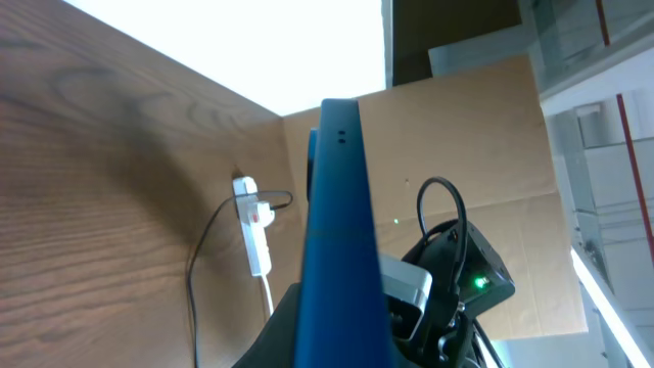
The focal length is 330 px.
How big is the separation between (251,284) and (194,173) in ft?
0.869

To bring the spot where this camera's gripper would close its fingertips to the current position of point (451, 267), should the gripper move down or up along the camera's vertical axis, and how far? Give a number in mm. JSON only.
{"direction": "down", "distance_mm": 29}

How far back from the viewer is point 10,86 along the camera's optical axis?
11.84 inches

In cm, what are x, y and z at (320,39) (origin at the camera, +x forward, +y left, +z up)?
(62.9, 1.8, 27.6)

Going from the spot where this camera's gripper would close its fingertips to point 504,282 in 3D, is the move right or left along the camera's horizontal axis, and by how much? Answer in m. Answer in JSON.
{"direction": "right", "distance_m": 0.143}

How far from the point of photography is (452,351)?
10.47 inches

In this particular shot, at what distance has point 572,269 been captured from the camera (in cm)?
92.7

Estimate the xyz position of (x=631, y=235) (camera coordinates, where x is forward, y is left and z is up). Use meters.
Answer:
(2.723, -2.496, -0.423)

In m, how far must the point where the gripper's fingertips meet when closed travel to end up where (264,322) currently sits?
0.672

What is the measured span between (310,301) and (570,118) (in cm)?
368.4

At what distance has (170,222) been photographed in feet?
1.560

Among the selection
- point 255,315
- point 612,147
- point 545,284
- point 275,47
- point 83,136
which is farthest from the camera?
point 612,147

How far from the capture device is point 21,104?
1.006 feet

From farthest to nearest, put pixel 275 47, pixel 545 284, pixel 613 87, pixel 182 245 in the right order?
pixel 613 87 > pixel 545 284 > pixel 275 47 > pixel 182 245

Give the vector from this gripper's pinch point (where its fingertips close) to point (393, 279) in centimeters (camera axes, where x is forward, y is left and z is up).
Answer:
(7.5, -3.4, -1.5)

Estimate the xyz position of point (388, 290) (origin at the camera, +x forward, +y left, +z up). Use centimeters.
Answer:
(16.8, -3.0, -5.4)

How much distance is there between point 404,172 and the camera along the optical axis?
1010mm

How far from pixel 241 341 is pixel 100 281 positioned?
1.049 feet

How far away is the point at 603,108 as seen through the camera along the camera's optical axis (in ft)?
9.220

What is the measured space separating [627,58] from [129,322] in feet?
9.715

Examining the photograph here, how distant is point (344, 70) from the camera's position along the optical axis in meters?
0.812

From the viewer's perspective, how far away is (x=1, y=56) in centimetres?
29.9

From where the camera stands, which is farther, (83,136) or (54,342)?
(83,136)

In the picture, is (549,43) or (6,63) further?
(549,43)

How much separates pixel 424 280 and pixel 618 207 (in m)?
3.489

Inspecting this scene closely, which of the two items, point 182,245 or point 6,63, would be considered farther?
point 182,245

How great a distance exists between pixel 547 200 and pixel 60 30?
1.094 metres
